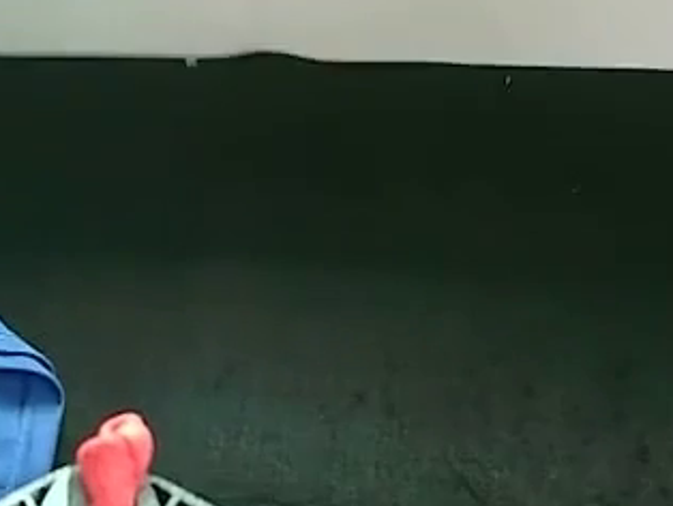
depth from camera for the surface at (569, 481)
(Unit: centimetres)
Around 43.7 centimetres.
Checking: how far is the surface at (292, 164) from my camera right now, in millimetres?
Around 594 millimetres.
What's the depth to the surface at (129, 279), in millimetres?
Around 527 millimetres.
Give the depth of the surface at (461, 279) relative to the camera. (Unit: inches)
Around 20.7 inches.
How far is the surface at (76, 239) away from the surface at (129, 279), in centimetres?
Around 4.9 centimetres.
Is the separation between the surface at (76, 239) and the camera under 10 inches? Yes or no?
No.
